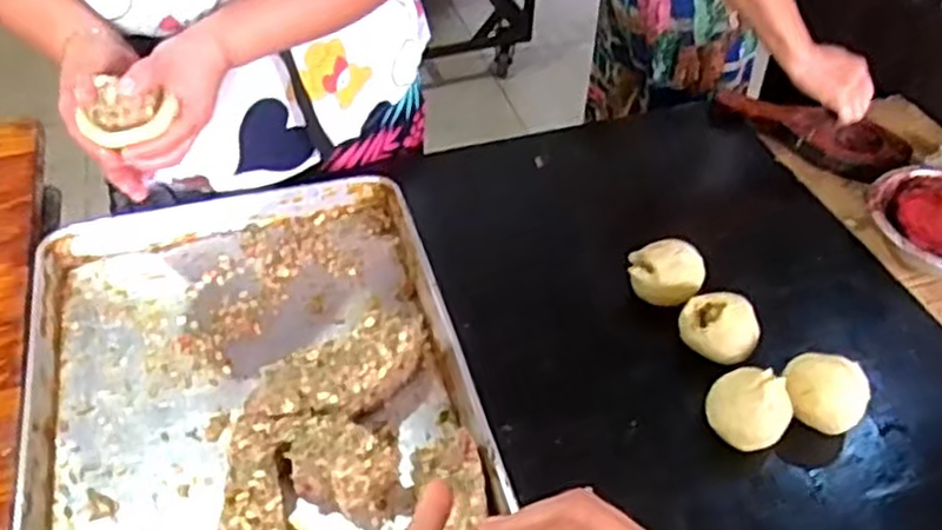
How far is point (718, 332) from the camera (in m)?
0.805
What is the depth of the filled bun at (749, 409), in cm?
76.7
